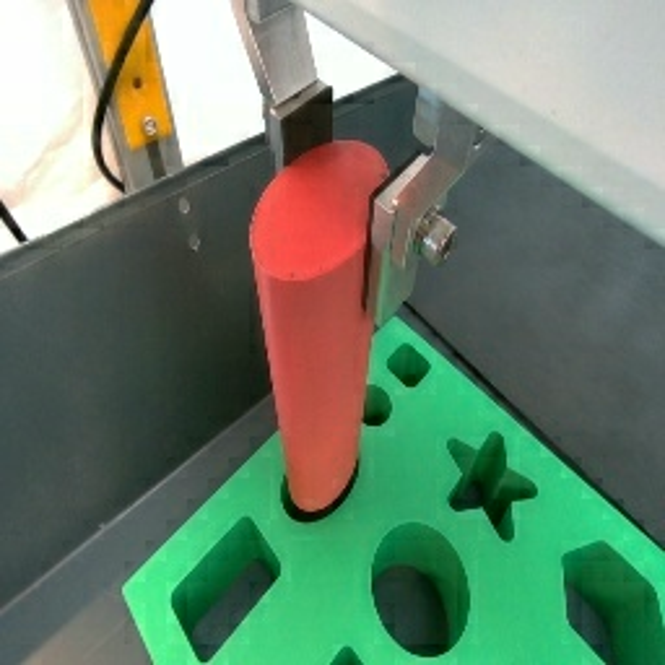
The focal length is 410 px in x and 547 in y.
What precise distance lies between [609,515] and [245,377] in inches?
9.98

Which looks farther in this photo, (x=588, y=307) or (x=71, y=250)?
(x=588, y=307)

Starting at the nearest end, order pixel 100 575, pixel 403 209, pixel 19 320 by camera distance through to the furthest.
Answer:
pixel 403 209
pixel 19 320
pixel 100 575

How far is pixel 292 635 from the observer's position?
204 mm

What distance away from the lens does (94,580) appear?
262mm

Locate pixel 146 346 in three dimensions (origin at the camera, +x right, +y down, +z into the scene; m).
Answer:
(-0.118, 0.007, 0.268)

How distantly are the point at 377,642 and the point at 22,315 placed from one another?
0.752 ft

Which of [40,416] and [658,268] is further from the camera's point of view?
[658,268]

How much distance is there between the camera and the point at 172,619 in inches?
8.12

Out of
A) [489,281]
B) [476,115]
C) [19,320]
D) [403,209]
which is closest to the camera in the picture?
[476,115]

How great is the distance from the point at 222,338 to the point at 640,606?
0.29 meters

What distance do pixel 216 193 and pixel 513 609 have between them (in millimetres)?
254

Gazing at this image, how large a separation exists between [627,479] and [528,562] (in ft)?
0.39

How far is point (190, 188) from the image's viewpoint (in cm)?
25.9

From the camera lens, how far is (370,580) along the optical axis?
0.22m

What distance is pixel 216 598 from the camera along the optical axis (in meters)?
0.25

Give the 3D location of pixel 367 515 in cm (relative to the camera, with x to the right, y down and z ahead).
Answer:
(2.5, 8.1, 23.8)

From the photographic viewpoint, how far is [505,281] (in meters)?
0.34

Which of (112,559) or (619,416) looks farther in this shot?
(619,416)

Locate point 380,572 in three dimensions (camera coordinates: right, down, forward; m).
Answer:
(0.036, 0.117, 0.262)

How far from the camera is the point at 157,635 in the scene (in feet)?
0.67

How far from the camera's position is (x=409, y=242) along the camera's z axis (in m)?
0.11

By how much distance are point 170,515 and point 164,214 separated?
157 mm
